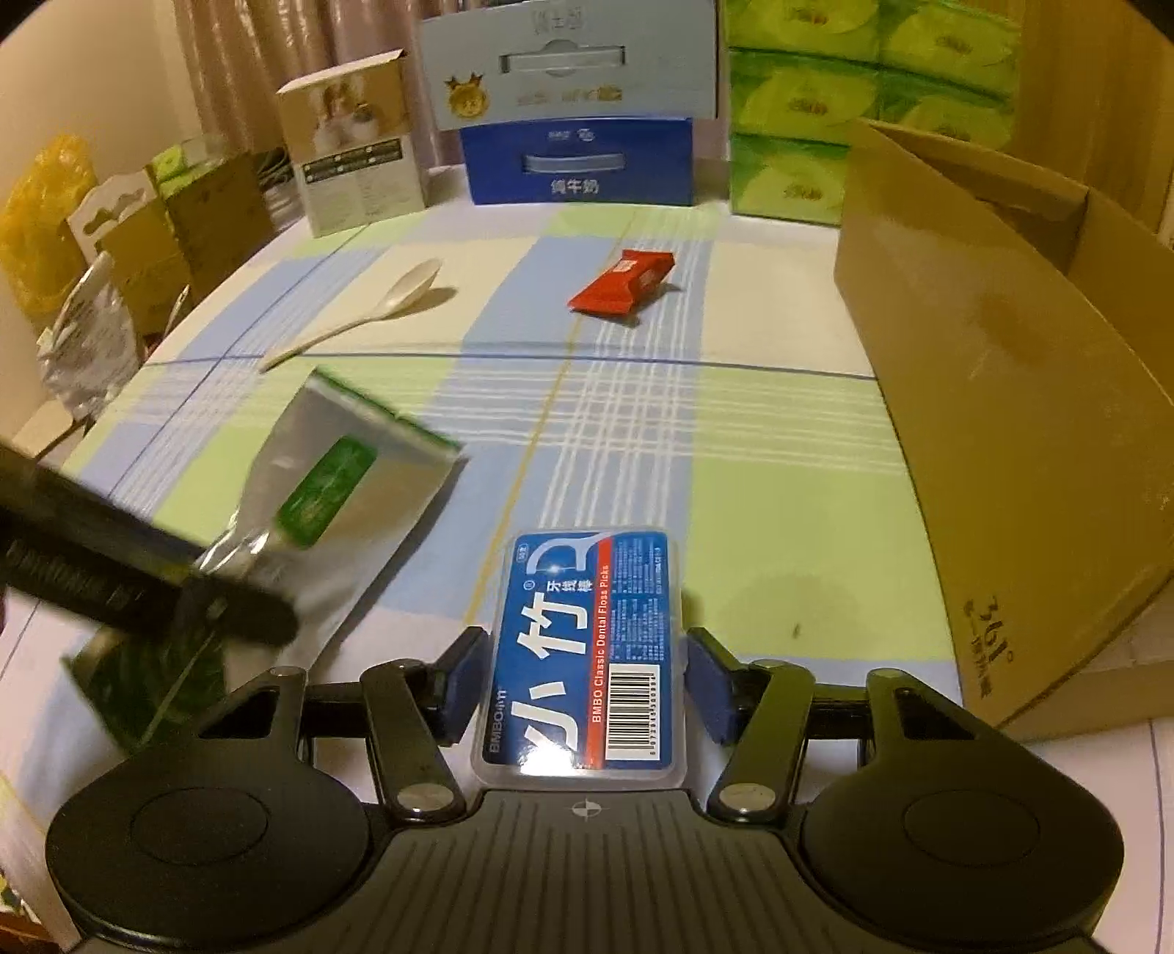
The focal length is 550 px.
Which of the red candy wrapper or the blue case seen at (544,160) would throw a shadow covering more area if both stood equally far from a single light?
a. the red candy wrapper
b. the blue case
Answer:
b
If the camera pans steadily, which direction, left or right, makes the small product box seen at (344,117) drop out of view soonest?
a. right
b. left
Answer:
a
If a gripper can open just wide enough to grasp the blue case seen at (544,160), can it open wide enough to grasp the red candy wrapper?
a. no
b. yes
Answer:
b
